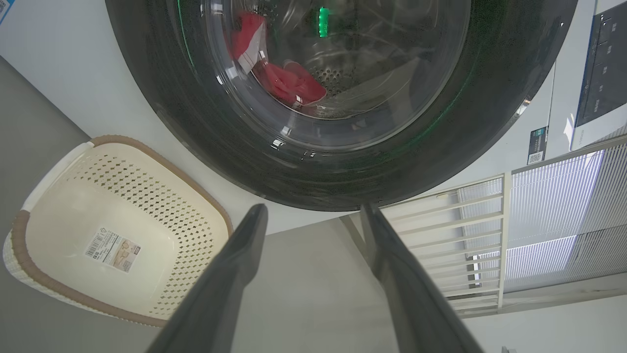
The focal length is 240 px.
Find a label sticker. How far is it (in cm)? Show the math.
Pixel: (111, 249)
Edge pixels: (91, 239), (134, 261)
Span in the image = sqrt((134 - 91)^2 + (261 - 239)^2) = 48 px
True span: about 7.7 cm
Distance = focal length * true span / span in the image = 240 * 7.7 / 48 = 38.5 cm
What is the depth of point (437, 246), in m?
1.615
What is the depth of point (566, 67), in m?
0.278
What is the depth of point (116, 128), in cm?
38.8
